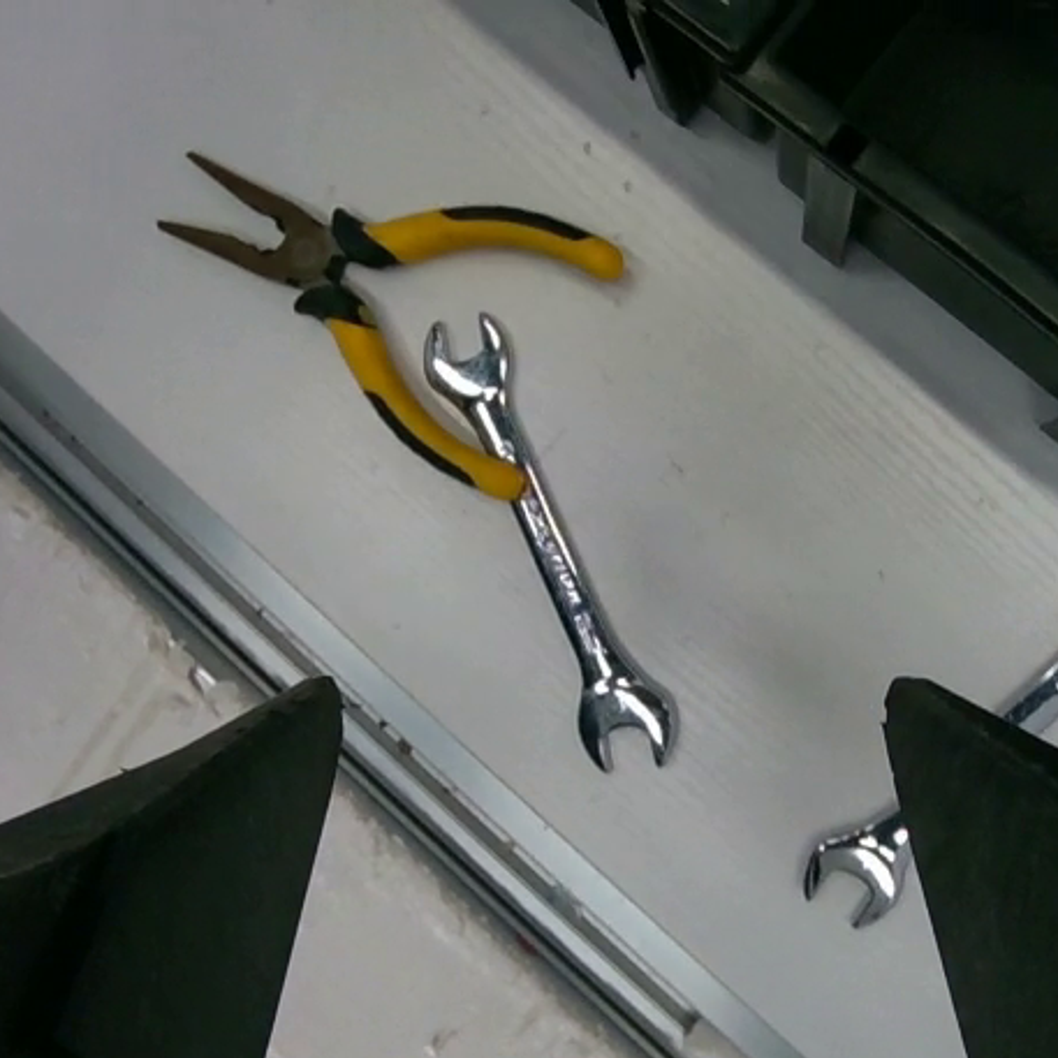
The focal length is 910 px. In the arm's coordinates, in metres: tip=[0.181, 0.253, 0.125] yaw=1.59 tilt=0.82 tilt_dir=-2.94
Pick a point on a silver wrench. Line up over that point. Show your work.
Silver wrench: pixel (873, 850)
Where the gripper would land: (698, 620)
Offset right in the image ≈ 0.053 m
Offset up in the image ≈ -0.070 m
Image right, in the arm's axes = (cos(yaw), sin(yaw)) = (cos(1.59), sin(1.59)) = (-0.019, 1.000)
Image up, in the arm's axes = (-sin(yaw), cos(yaw)) = (-1.000, -0.019)
Move = offset right × image right + offset up × image up = 0.053 × (-0.019, 1.000) + (-0.070) × (-1.000, -0.019) = (0.069, 0.054) m
Goal = tip + move = (0.181, 0.253) + (0.069, 0.054) = (0.250, 0.307) m
Length of the move = √(0.069² + 0.054²) = 0.088 m
Lined up to begin with (within 0.02 m)? 0.088 ≥ 0.02, so no
